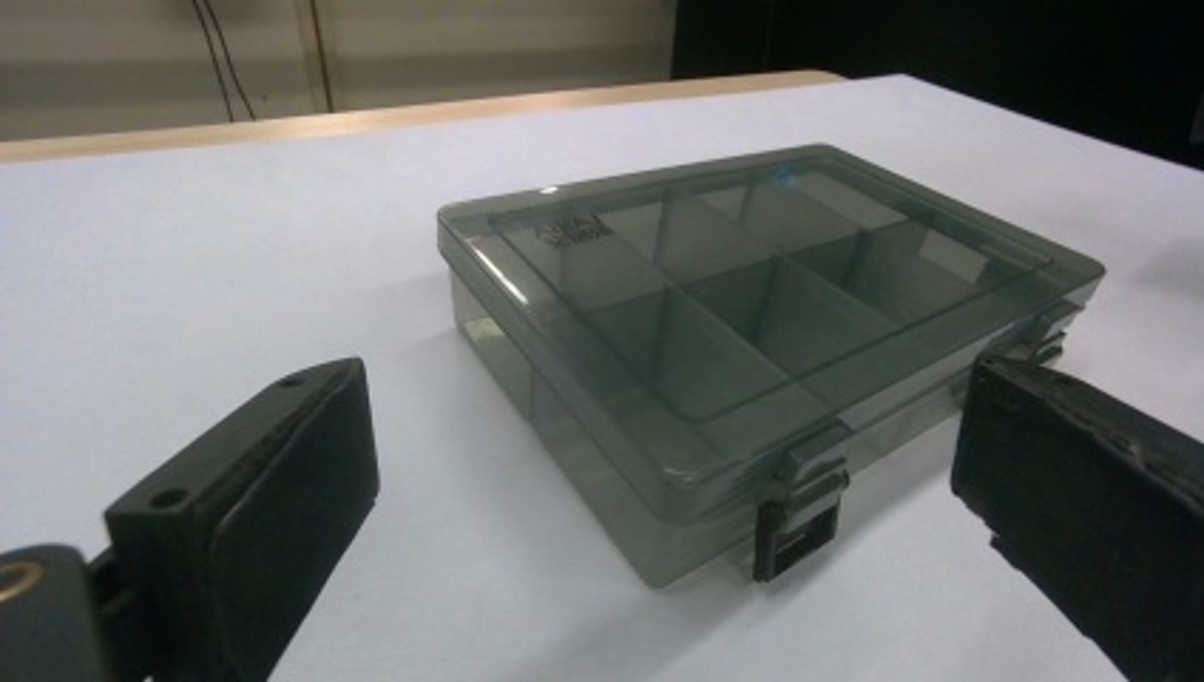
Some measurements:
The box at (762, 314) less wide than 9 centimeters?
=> no
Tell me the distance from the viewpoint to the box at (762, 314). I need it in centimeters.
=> around 21.3 centimeters
